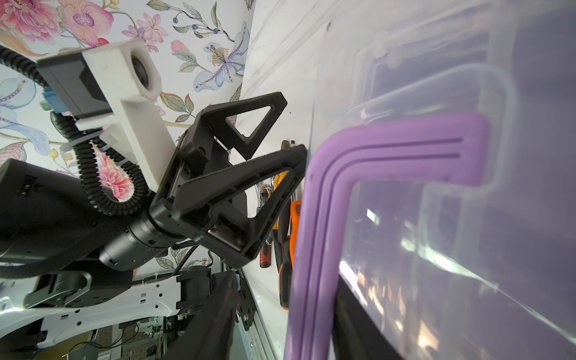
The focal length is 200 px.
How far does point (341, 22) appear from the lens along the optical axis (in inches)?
10.76

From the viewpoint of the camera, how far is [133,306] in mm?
375

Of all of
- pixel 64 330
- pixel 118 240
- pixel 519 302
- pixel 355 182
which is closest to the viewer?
pixel 355 182

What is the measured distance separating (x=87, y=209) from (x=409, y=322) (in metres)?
0.272

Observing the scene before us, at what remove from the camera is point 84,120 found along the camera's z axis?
123 millimetres

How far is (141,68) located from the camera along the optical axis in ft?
0.432

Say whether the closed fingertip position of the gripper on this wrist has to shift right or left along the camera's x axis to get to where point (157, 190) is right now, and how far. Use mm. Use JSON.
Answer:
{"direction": "left", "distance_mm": 88}

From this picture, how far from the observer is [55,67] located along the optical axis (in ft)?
0.349

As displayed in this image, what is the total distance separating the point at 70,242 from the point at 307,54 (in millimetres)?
355

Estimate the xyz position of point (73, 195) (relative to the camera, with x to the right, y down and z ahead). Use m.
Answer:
(-0.147, 0.017, 0.143)

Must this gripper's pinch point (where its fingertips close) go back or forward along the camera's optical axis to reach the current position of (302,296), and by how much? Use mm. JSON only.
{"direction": "back", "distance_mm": 20}

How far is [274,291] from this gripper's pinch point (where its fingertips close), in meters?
0.325

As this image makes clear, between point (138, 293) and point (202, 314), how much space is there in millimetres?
439

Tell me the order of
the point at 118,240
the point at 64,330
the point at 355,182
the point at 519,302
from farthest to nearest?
the point at 64,330 > the point at 118,240 > the point at 519,302 > the point at 355,182

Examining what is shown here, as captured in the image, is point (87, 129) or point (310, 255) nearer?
point (310, 255)

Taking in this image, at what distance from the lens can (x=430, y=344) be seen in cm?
16.1

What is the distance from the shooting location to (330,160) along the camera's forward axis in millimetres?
68

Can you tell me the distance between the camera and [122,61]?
0.113m

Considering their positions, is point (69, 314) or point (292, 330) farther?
point (69, 314)

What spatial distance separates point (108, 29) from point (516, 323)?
78.7 cm

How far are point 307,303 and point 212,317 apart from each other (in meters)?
0.033

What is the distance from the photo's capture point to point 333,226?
0.230 feet

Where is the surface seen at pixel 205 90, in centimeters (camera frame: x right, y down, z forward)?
(-23.3, -23.4, 63.3)

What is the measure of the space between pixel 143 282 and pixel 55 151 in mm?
404

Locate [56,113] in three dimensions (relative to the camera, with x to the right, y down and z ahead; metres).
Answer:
(-0.140, -0.033, 0.126)

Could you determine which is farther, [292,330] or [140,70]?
[140,70]

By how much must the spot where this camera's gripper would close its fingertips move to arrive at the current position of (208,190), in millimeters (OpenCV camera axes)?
(-39, -40, 18)
